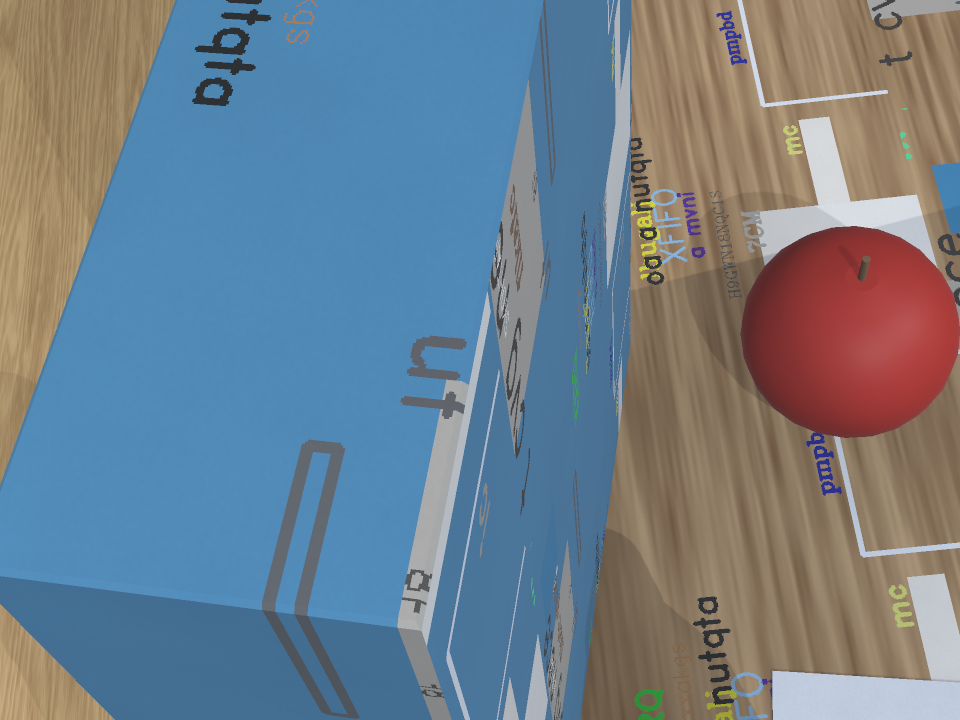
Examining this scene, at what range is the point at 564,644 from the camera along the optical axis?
36.8 centimetres

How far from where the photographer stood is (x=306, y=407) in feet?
0.60

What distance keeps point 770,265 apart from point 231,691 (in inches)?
12.31

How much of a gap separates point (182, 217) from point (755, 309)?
30.1 centimetres

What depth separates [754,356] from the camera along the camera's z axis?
1.551 feet

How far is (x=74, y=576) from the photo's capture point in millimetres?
174

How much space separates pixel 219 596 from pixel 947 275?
41.1 cm

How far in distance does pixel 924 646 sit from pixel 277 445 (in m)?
0.33

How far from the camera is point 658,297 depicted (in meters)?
0.53

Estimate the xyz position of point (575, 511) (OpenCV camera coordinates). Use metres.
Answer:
(0.023, 0.037, 0.361)

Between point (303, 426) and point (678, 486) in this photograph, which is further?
point (678, 486)

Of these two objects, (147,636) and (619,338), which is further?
(619,338)

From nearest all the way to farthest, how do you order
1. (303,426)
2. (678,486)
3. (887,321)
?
1. (303,426)
2. (887,321)
3. (678,486)

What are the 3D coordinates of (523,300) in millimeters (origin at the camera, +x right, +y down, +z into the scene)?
(7, -9, 227)

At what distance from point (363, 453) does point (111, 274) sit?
0.04 m

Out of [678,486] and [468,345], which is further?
[678,486]

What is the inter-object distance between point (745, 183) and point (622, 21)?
21.1 cm

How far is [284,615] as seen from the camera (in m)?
0.17

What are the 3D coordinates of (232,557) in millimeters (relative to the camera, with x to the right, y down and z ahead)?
(-29, 23, 174)

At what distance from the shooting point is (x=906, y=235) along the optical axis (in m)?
0.54

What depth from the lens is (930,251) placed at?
533 mm

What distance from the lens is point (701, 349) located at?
520mm

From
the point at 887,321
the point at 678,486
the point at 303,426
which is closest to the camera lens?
the point at 303,426
